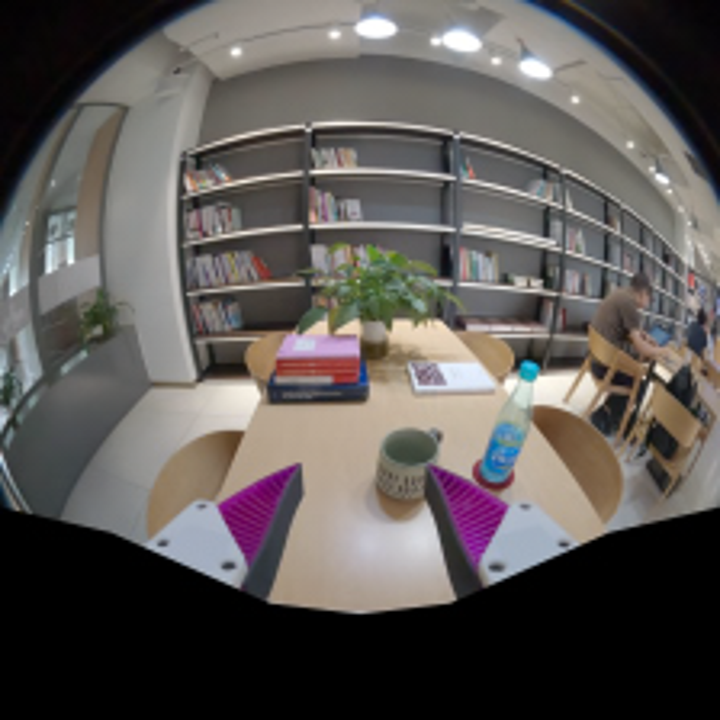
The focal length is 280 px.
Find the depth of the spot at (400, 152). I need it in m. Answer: 1.79 m.
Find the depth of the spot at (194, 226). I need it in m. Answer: 1.78 m.
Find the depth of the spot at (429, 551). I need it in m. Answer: 0.33 m.
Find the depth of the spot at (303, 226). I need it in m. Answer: 1.76 m.
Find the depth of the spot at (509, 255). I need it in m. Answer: 2.14 m.
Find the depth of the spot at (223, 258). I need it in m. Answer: 1.95 m.
